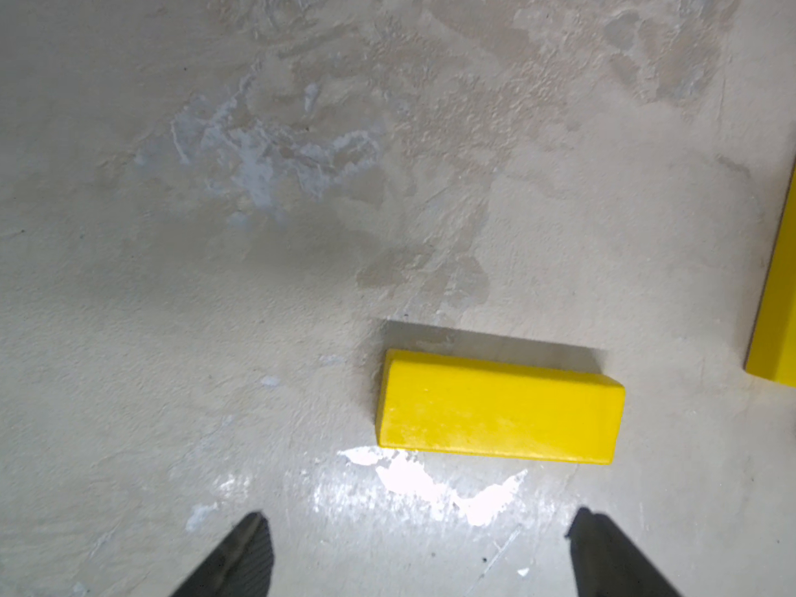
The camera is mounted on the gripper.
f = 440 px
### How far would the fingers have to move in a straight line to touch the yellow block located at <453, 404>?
6.0 cm

